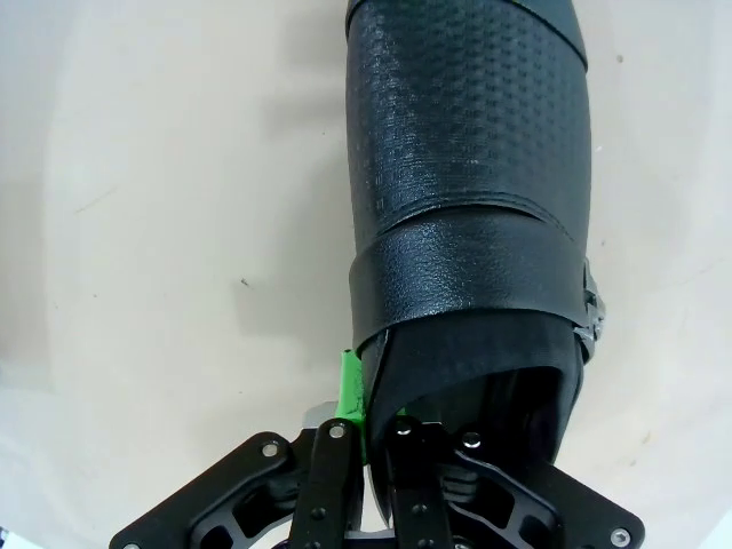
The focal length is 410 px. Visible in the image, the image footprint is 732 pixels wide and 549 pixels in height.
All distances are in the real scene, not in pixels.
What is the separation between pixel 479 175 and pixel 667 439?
0.26 metres

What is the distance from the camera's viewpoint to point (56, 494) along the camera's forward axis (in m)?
0.27

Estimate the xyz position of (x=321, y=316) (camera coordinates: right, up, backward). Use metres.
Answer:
(-0.020, -0.014, -0.186)

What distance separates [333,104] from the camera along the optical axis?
0.15 m

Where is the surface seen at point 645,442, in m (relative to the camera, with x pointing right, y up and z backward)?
(0.187, -0.106, -0.220)

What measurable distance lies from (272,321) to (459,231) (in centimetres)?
12.1

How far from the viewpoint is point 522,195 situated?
0.10 m

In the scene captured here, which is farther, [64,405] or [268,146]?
[64,405]

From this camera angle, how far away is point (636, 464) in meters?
0.23

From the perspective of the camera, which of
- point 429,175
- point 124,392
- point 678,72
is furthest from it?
point 124,392

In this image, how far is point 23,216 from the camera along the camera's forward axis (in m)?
0.17

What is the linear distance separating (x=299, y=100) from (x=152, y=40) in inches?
2.85

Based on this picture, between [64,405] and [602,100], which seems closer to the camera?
[602,100]

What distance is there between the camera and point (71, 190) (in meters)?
0.16

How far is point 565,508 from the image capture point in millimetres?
73

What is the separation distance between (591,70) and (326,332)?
0.17 meters

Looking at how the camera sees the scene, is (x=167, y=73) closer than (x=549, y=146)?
No

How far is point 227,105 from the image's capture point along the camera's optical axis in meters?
0.15

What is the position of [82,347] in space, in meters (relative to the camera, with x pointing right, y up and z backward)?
(-0.164, -0.036, -0.199)

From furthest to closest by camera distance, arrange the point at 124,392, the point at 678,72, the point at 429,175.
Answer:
the point at 124,392 → the point at 678,72 → the point at 429,175

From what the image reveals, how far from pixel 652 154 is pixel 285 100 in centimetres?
16.3

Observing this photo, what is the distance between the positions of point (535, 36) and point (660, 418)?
0.24m

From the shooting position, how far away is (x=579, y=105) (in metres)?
0.11
